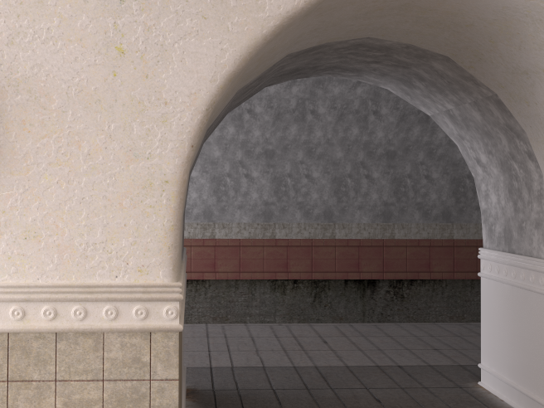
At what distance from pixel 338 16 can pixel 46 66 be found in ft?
5.84

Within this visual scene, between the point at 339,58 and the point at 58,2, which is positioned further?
the point at 339,58

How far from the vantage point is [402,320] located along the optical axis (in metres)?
12.6

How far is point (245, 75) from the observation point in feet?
15.3

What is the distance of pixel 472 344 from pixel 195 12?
6.24 m

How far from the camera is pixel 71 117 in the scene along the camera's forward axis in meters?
3.73

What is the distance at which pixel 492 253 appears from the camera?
6.54 meters

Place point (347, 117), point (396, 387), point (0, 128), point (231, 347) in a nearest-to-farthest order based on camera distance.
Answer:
point (0, 128) < point (396, 387) < point (231, 347) < point (347, 117)

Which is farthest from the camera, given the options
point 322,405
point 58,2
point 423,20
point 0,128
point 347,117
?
point 347,117

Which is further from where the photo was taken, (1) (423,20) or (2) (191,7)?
(1) (423,20)

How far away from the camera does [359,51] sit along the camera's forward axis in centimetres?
589

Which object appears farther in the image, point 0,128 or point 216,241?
point 216,241

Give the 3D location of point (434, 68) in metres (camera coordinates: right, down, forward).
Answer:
(1.27, -1.07, 5.82)

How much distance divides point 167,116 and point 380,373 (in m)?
4.25

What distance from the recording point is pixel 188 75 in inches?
146

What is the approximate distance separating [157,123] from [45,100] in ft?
1.91

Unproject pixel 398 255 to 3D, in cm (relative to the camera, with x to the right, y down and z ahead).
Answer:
(211, 86, 1247)

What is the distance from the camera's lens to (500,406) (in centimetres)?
611

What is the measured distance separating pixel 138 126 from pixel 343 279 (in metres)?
8.94

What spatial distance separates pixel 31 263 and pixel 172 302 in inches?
30.7

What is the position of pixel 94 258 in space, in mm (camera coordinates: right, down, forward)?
(-949, 290, 3891)

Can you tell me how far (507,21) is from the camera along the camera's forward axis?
4.37 metres

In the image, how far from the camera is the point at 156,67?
12.1ft
